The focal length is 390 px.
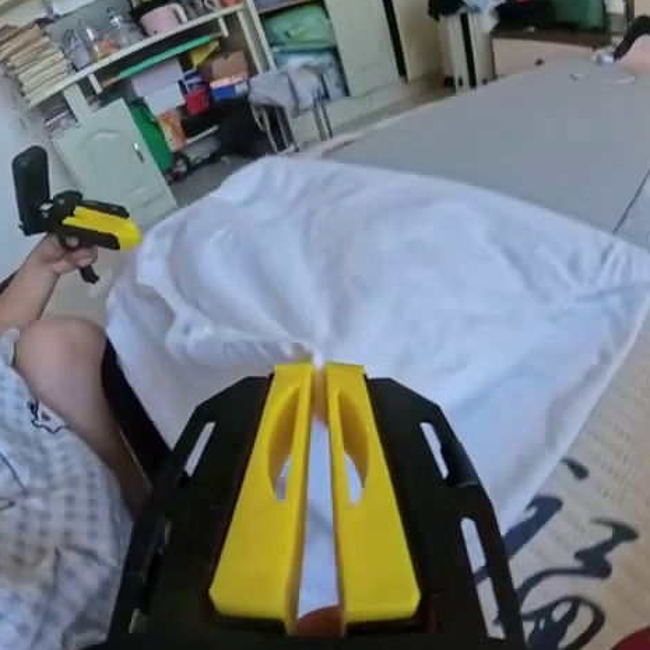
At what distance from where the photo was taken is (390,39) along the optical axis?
2581 millimetres

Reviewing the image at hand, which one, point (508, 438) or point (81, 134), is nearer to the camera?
point (508, 438)

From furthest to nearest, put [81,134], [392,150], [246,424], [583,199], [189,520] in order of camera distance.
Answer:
[81,134], [392,150], [583,199], [246,424], [189,520]

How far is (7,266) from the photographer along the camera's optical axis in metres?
2.48

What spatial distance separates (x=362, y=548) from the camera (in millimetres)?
62

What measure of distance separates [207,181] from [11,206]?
1483 millimetres

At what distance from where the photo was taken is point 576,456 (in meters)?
0.24

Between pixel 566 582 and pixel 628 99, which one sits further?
pixel 628 99

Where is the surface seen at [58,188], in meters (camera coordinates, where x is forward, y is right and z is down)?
(2.401, -1.919, -1.043)

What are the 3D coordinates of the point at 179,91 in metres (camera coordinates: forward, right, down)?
(2.368, -0.981, -1.624)

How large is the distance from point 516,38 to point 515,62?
0.14 metres

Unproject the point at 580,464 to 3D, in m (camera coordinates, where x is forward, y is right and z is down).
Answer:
(0.239, 0.188, 0.097)

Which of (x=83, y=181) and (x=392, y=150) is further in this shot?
(x=83, y=181)

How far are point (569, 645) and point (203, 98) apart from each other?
313.5 cm

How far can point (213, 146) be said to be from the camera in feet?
9.53

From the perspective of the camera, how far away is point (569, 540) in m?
0.20

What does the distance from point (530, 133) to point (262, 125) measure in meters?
1.81

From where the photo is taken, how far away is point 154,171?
2284 mm

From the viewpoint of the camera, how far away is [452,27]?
2011 mm

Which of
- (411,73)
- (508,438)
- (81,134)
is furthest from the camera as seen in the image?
(411,73)

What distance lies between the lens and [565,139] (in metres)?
0.59

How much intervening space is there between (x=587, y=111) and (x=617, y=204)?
18.34 inches

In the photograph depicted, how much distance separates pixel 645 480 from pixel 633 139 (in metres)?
0.68
